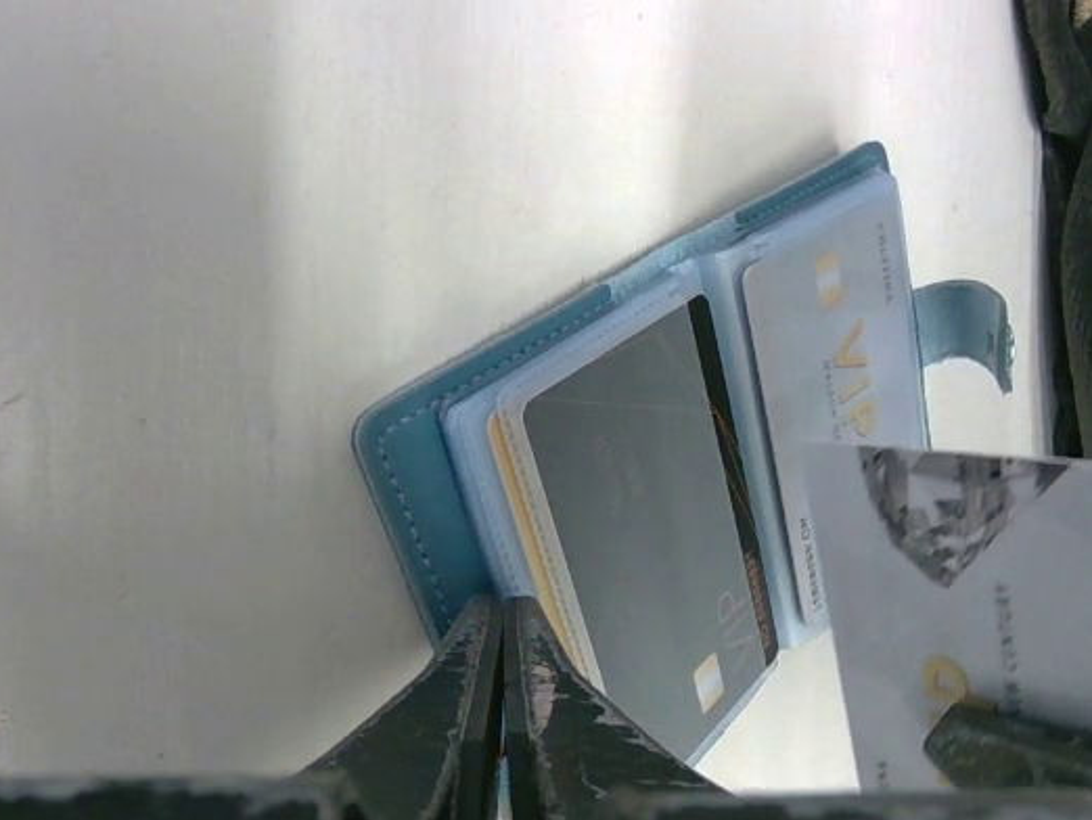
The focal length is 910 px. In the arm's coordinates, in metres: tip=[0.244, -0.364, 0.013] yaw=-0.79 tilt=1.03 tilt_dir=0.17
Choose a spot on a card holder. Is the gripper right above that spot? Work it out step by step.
Card holder: at (963, 314)
Where the gripper would land: (476, 612)
Gap right in the image ≈ 0.138 m
Gap up in the image ≈ 0.056 m
Image right, in the arm's axes = (cos(yaw), sin(yaw)) = (cos(-0.79), sin(-0.79)) = (0.704, -0.710)
Image up, in the arm's axes = (-sin(yaw), cos(yaw)) = (0.710, 0.704)
Move = gap right · image right + gap up · image up = 0.138 · (0.704, -0.710) + 0.056 · (0.710, 0.704) = (0.137, -0.059) m
Goal = tip + move = (0.244, -0.364) + (0.137, -0.059) = (0.381, -0.423) m
Length of the move = √(0.137² + (-0.059)²) = 0.149 m
Lined up (within 0.02 m)? 0.149 ≥ 0.02, so no
